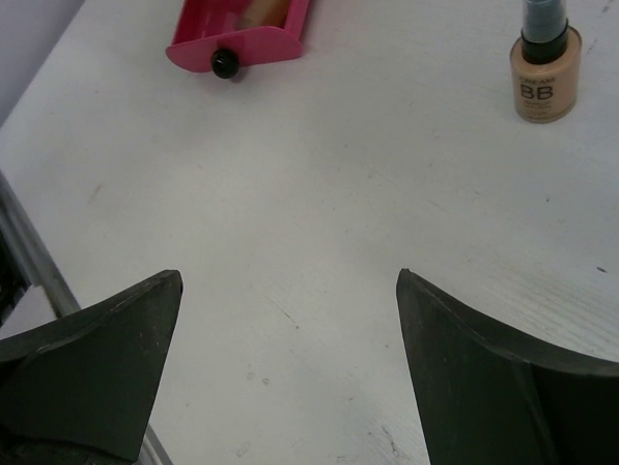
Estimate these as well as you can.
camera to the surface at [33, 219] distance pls about 0.575 metres
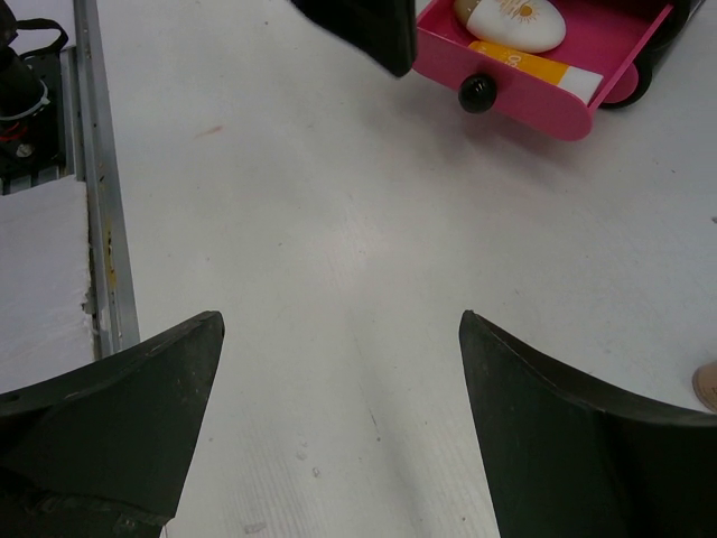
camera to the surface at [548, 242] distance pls about 0.366 metres
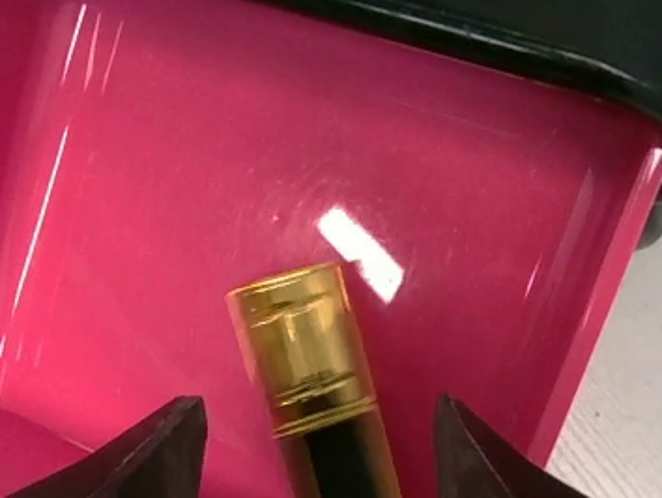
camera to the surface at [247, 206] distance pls about 0.198 metres
